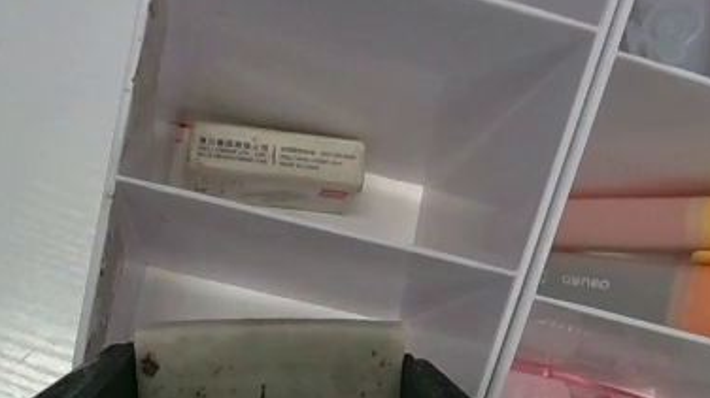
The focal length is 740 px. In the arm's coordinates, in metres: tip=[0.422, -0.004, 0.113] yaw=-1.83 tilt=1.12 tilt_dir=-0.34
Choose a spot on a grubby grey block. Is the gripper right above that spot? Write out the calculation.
Grubby grey block: pixel (272, 374)
Where the gripper would land: (266, 372)
Error right in the image ≈ 0.000 m
Error up in the image ≈ -0.001 m
Image right, in the arm's axes = (cos(yaw), sin(yaw)) = (cos(-1.83), sin(-1.83)) = (-0.256, -0.967)
Image up, in the arm's axes = (-sin(yaw), cos(yaw)) = (0.967, -0.256)
Move = error right × image right + error up × image up = 0.000 × (-0.256, -0.967) + (-0.001) × (0.967, -0.256) = (-0.001, 0.000) m
Target = tip + move = (0.422, -0.004) + (-0.001, 0.000) = (0.421, -0.004) m
Length of the move = √((-0.001)² + 0.000²) = 0.001 m
Lined up (within 0.02 m)? 0.001 < 0.02, so yes
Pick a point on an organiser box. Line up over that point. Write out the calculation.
Organiser box: pixel (131, 170)
Where the gripper would land: (266, 372)
Error right in the image ≈ -0.030 m
Error up in the image ≈ 0.048 m
Image right, in the arm's axes = (cos(yaw), sin(yaw)) = (cos(-1.83), sin(-1.83)) = (-0.256, -0.967)
Image up, in the arm's axes = (-sin(yaw), cos(yaw)) = (0.967, -0.256)
Move = error right × image right + error up × image up = -0.030 × (-0.256, -0.967) + 0.048 × (0.967, -0.256) = (0.054, 0.017) m
Target = tip + move = (0.422, -0.004) + (0.054, 0.017) = (0.476, 0.013) m
Length of the move = √(0.054² + 0.017²) = 0.057 m
Lined up already (within 0.02 m)? 0.057 ≥ 0.02, so no
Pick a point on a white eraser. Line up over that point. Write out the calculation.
White eraser: pixel (269, 161)
Where the gripper would land: (266, 372)
Error right in the image ≈ 0.007 m
Error up in the image ≈ 0.071 m
Image right, in the arm's axes = (cos(yaw), sin(yaw)) = (cos(-1.83), sin(-1.83)) = (-0.256, -0.967)
Image up, in the arm's axes = (-sin(yaw), cos(yaw)) = (0.967, -0.256)
Move = error right × image right + error up × image up = 0.007 × (-0.256, -0.967) + 0.071 × (0.967, -0.256) = (0.067, -0.025) m
Target = tip + move = (0.422, -0.004) + (0.067, -0.025) = (0.489, -0.029) m
Length of the move = √(0.067² + (-0.025)²) = 0.072 m
Lined up already (within 0.02 m)? 0.072 ≥ 0.02, so no
